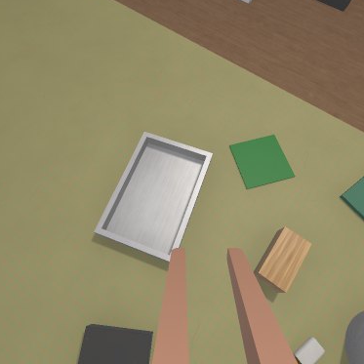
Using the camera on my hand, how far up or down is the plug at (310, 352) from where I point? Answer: Just 20.7 cm down.
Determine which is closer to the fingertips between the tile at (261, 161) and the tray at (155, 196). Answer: The tray.
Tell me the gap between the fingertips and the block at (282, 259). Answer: The block at (282, 259) is 21.9 cm away.
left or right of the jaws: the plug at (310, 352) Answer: Pretty sure it's right.
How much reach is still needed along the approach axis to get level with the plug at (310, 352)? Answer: Approx. 8.0 cm.
